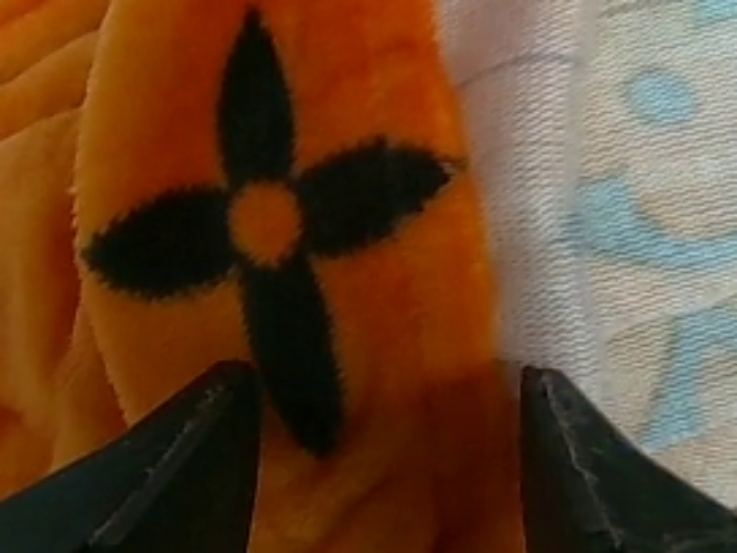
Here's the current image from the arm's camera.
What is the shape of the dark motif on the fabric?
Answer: It is a flower-like shape with four pointed petals around a round center.
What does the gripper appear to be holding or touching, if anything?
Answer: Its two dark fingers appear to be on or just over soft fabric, but it isn't clear whether they are gripping it.
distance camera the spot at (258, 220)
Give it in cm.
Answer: 15.5 centimetres
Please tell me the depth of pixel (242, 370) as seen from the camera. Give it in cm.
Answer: 14.6 centimetres
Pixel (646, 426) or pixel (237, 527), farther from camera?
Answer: pixel (646, 426)
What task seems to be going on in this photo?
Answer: The robot or hand-held gripper seems to be handling fabric, perhaps to pick it up or fold it.
